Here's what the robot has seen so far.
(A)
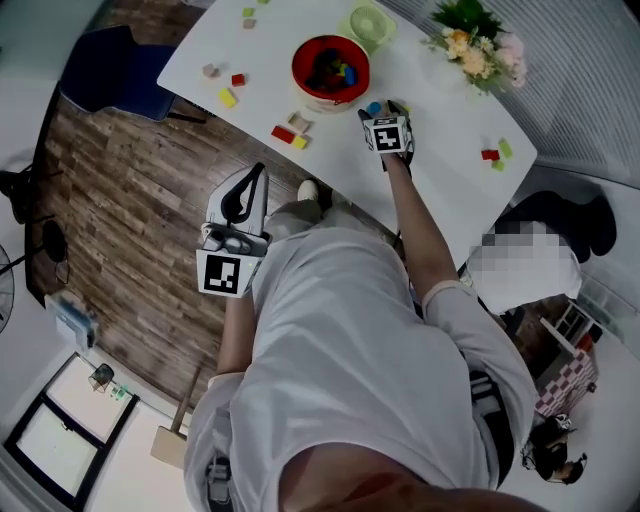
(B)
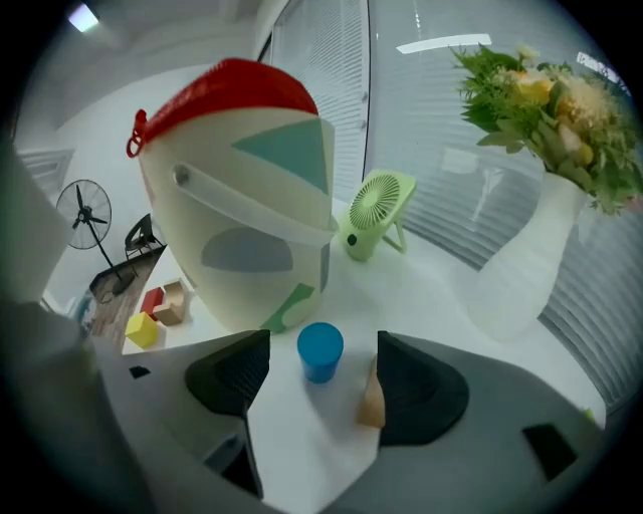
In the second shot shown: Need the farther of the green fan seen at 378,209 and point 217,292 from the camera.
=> The green fan seen at 378,209.
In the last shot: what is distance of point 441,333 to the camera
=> 5.8 inches.
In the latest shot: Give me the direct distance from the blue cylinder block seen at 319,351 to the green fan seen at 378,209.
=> 9.1 inches.
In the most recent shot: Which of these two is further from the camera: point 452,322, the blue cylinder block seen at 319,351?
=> Point 452,322.
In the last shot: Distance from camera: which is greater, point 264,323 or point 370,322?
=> Point 370,322.
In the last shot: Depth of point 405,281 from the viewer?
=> 8.7 inches.
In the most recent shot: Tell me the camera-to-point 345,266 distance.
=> 9.9 inches.
